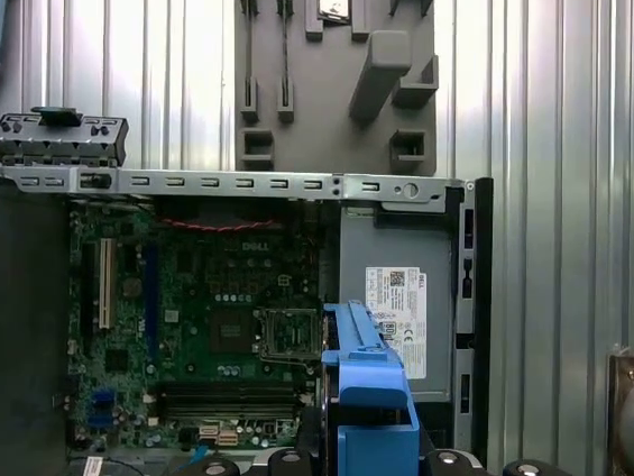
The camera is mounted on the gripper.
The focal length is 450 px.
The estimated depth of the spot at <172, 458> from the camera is 429 millimeters.
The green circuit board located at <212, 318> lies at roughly 434 millimeters from the camera.
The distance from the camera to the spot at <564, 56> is 479 millimeters.
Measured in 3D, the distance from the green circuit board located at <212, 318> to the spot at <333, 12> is 329 millimeters.
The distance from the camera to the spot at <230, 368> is 433 millimeters.
